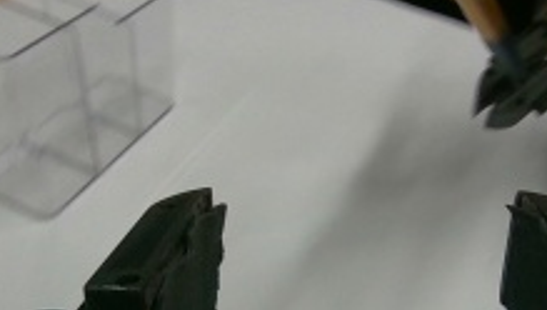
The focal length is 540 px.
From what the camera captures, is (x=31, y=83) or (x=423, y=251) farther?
(x=423, y=251)

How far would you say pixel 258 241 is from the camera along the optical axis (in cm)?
30.6

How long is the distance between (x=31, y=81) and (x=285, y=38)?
25.2cm

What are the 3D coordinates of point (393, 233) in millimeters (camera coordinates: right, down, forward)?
(73, 48, 322)

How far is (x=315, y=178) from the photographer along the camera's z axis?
1.146 feet

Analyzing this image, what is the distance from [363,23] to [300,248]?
0.27 meters

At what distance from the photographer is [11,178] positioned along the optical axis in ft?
0.97

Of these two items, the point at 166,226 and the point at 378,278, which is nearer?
the point at 166,226

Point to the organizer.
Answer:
(38, 76)

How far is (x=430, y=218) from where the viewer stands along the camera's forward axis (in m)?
0.34

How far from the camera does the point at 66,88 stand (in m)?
0.28

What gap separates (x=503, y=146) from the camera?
0.40 meters

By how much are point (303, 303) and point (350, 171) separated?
0.11 metres

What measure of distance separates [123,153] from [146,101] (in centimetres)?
3.6

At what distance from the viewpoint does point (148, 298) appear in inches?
2.71

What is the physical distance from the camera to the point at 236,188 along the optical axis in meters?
0.33

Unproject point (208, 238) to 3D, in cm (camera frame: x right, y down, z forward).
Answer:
(-1.1, 1.5, 9.3)

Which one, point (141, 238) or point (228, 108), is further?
point (228, 108)
